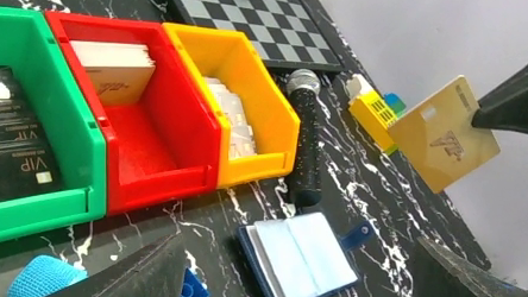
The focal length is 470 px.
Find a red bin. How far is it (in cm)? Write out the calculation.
Pixel: (162, 138)
Edges: (116, 19), (173, 199)
Apparent size = sqrt((173 - 116)^2 + (199 - 19)^2) = 189 px
Physical size: about 18.6 cm
Distance from the camera = focal length * physical size / apparent size = 470 * 18.6 / 189 = 46.3 cm
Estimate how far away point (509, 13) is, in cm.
77.2
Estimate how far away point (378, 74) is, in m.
0.95
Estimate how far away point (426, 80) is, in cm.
88.1
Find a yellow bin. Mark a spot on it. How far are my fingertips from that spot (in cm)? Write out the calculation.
Where the fingertips would meet: at (296, 249), depth: about 14.9 cm
Yellow bin: at (222, 55), depth: about 57.9 cm
Forward = object depth - fingertip depth = 57.9 - 14.9 = 43.0 cm
Right of the fingertips: about -9.7 cm
Down from the fingertips: about -18.9 cm
Total distance = sqrt(forward^2 + right^2 + down^2) = sqrt(43.0^2 + (-9.7)^2 + (-18.9)^2) = 48.0 cm
